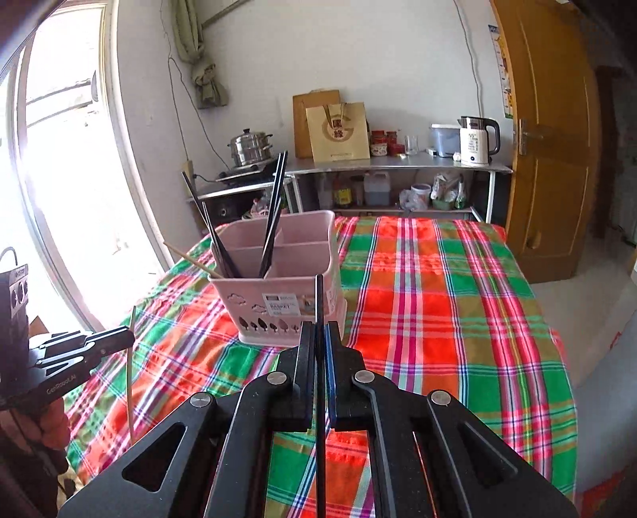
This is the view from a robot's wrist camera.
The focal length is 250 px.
What's the spatial distance between pixel 396,74 and pixel 482,430?
[a] 1.635 meters
[b] 0.361 meters
[c] 0.768 meters
Answer:
[a] 1.635 meters
what is distance of pixel 478,194 to the camera
[a] 0.694 meters
[b] 1.182 meters
Answer:
[b] 1.182 meters
How far is pixel 501,329 away from pixel 434,240?
[a] 0.485 meters
[b] 0.252 meters
Answer:
[b] 0.252 meters
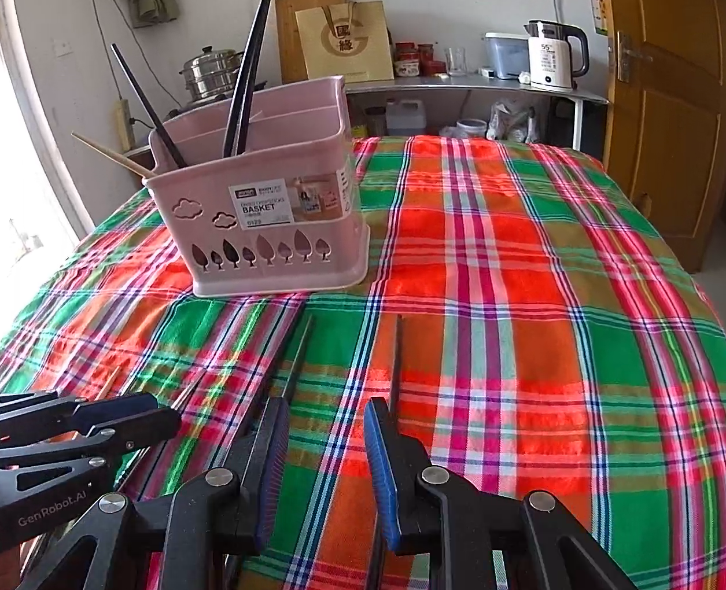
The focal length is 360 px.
What's the spatial distance between pixel 104,168 and pixel 257,278?
[a] 1.368 meters
[b] 0.732 meters
[c] 0.392 meters
Answer:
[a] 1.368 meters
what is distance of pixel 555,165 to the camera
[a] 0.754 meters
[b] 0.409 meters
Answer:
[b] 0.409 meters
How far is pixel 321,412 away from pixel 555,165?
[a] 0.436 meters
[b] 0.651 meters
Answer:
[a] 0.436 meters
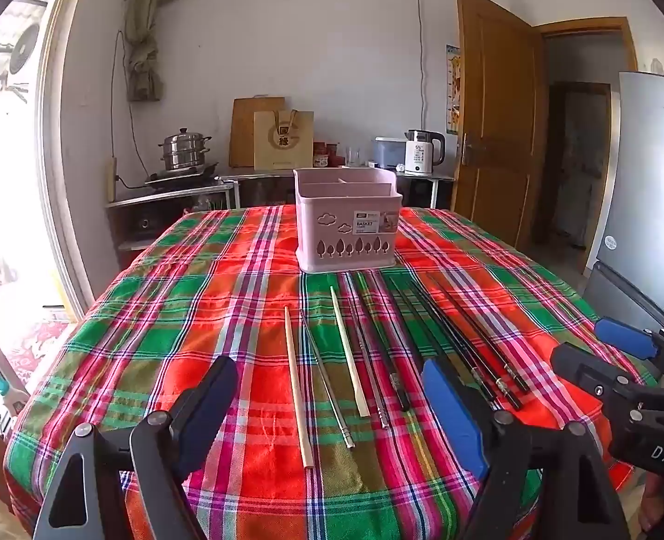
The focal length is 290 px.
What's the spatial distance between pixel 215,68 and pixel 185,210?
[a] 1.863 meters
[b] 0.938 meters
[c] 0.473 meters
Answer:
[b] 0.938 meters
what is distance of pixel 529,216 to the camera
[a] 2.735 meters
[b] 1.653 meters
[c] 4.524 meters
[d] 7.484 meters
Answer:
[b] 1.653 meters
How far is pixel 96,329 away from pixel 529,216?
[a] 2.244 meters
[b] 10.731 meters
[c] 3.781 meters
[d] 6.370 meters
Answer:
[a] 2.244 meters
